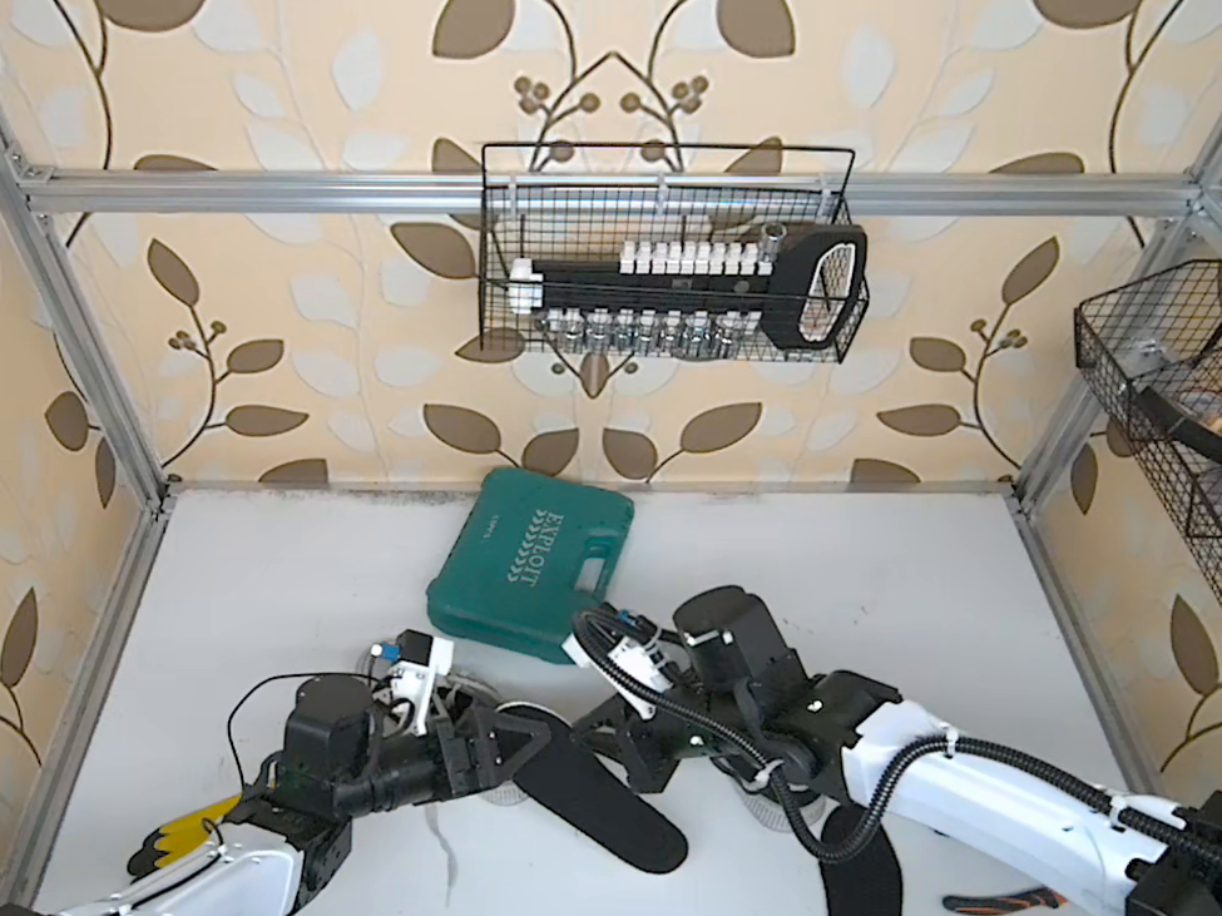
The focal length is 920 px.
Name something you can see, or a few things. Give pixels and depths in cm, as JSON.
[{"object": "black socket bit holder", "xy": [809, 290], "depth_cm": 85.8}, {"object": "brush in right basket", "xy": [1213, 425], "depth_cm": 76.3}]
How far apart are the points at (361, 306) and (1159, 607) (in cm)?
95.3
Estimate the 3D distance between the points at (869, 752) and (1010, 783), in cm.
8.2
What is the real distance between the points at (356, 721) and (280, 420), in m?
0.61
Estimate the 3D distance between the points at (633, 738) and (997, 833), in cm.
26.8
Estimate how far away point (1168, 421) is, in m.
0.75
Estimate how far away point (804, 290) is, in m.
0.86
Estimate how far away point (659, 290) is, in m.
0.83
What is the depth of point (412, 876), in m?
0.91
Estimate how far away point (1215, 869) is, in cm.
43.5
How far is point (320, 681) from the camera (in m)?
0.71
